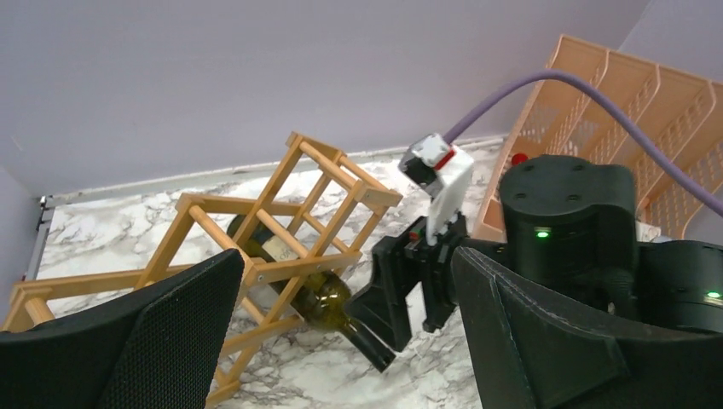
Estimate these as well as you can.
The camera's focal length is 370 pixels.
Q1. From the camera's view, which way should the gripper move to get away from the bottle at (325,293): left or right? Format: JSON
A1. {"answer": "right"}

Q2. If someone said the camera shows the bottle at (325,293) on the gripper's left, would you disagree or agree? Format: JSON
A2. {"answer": "agree"}

